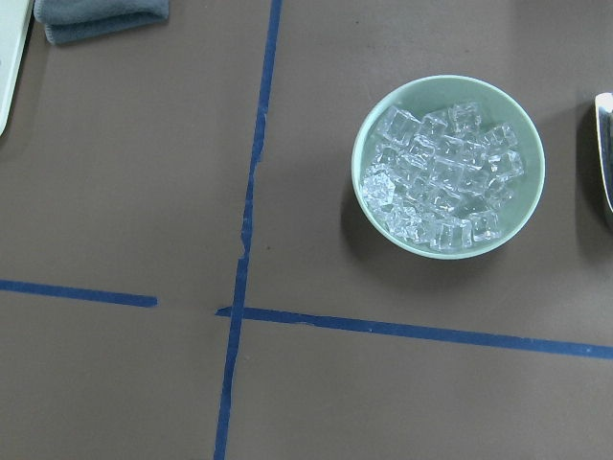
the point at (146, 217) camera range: 398 mm
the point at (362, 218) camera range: 379 mm
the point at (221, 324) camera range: 380 mm
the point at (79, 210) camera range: 405 mm
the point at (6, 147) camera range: 420 mm
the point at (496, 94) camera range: 327 mm
